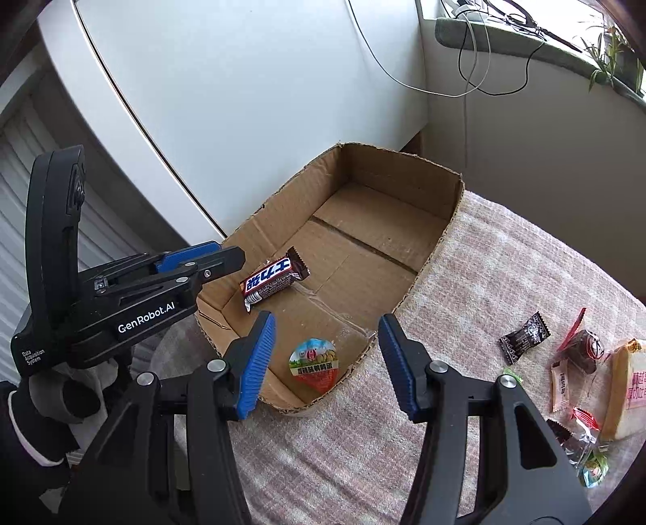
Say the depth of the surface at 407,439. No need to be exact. 15 centimetres
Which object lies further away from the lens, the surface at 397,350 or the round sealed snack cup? the round sealed snack cup
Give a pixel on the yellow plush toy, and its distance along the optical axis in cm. not in frame
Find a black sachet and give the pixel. 525,337
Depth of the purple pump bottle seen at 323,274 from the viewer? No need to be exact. not in the image
